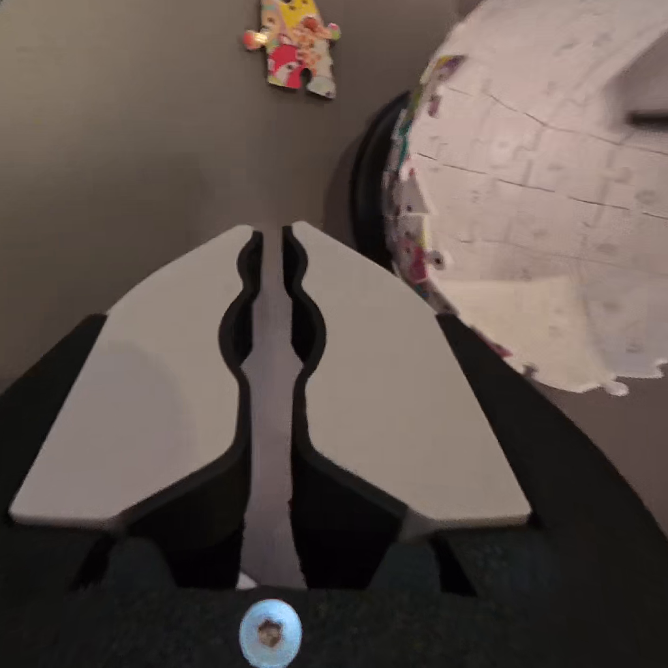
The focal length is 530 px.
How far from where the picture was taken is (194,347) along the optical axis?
0.09 metres

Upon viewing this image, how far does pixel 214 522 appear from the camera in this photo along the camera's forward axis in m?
0.07

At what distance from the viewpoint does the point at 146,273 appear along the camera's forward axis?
0.16 metres

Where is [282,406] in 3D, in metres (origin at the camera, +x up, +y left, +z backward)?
(-0.024, 0.020, -0.192)

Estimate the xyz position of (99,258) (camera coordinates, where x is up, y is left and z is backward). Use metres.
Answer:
(0.023, 0.071, -0.150)

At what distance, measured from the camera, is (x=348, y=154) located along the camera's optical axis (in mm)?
188

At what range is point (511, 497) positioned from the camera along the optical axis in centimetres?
7.1

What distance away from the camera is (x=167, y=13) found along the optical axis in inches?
5.73

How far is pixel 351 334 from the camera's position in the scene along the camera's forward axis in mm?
92

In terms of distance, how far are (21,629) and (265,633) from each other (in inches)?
0.91

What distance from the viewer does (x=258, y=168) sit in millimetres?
170

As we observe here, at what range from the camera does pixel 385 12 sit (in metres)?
0.18

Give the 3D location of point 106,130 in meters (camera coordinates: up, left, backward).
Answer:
(0.061, 0.068, -0.144)
